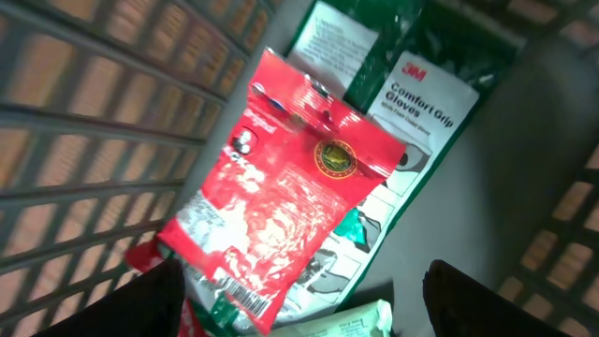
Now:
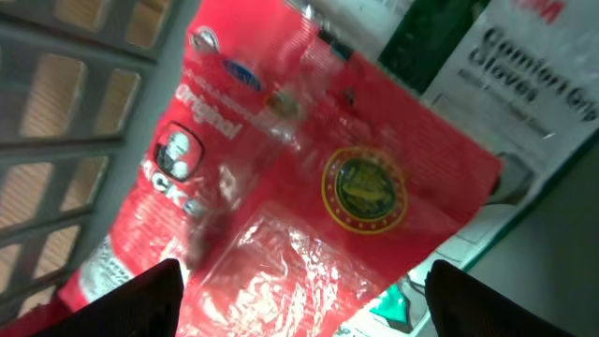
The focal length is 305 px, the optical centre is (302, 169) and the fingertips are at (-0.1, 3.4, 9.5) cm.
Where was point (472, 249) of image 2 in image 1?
[400, 200]
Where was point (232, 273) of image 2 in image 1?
[269, 201]
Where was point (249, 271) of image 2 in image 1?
[278, 200]
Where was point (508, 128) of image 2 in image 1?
[409, 131]
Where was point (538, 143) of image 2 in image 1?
[426, 139]
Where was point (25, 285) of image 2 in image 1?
[146, 223]
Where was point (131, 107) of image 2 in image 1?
[214, 123]
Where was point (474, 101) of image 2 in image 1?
[390, 117]
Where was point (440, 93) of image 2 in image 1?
[373, 113]
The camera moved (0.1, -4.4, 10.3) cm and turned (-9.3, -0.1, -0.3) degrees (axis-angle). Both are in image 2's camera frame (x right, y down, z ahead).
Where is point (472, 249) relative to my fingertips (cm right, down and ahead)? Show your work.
Same point in image 1: (400, 200)
Lens distortion: small
With the camera's turn undone = (400, 200) rotated by (9.3, 0.1, 0.3) degrees = (400, 151)
Parallax in y = 151 − 249 = -98 px
Pixels from centre = 151 − 169 = -18 px
Depth = (focal length × move down − pixels from centre × move ahead) / parallax = (305 × (-4.4) − (-18) × 10.3) / (-98) = (-1342 − (-185.4)) / (-98) = -1156.6 / (-98) = 11.8 cm
Right of the camera = (x − centre x) × depth / focal length = (472 − 302) × 11.8 / 305 = 6.6 cm
Down from the camera = (y − centre y) × depth / focal length = (249 − 169) × 11.8 / 305 = 3.1 cm
Offset = (right, down, depth) − fingertips = (6.6, 3.1, 11.8) − (-0.1, 3.4, 9.5) = (6.7, -0.3, 2.3) cm
If I closed now, would that point be between the fingertips? no
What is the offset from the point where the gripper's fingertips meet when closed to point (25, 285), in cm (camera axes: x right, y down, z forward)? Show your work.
Same point in image 1: (146, 223)
Lens distortion: small
With the camera's turn undone = (146, 223) rotated by (9.3, 0.1, 0.3) degrees = (149, 172)
Parallax in x = 149 − 25 = 124 px
Pixels from centre = 149 − 302 = -153 px
Depth = (focal length × move right − pixels from centre × move ahead) / parallax = (305 × 0.1 − (-153) × 10.3) / 124 = (30.5 − (-1575.9)) / 124 = 1606.4 / 124 = 13.0 cm
Right of the camera = (x − centre x) × depth / focal length = (25 − 302) × 13.0 / 305 = -11.8 cm
Down from the camera = (y − centre y) × depth / focal length = (285 − 169) × 13.0 / 305 = 4.9 cm
Offset = (right, down, depth) − fingertips = (-11.8, 4.9, 13.0) − (-0.1, 3.4, 9.5) = (-11.7, 1.5, 3.5) cm
If I closed now, would that point be between the fingertips? no
